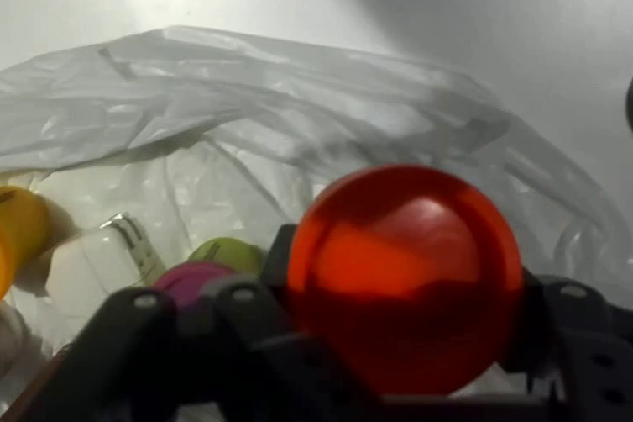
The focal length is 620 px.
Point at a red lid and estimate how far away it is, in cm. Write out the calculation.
Position in the image: (405, 240)
Opposite edges: (318, 198), (502, 356)
Span in the image = sqrt((502 - 318)^2 + (356 - 198)^2) = 243 px
True span: about 5.3 cm
Distance = focal length * true span / span in the image = 620 * 5.3 / 243 = 13.5 cm
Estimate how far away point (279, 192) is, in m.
0.282
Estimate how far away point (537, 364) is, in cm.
13.4
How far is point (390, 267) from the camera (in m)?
0.137
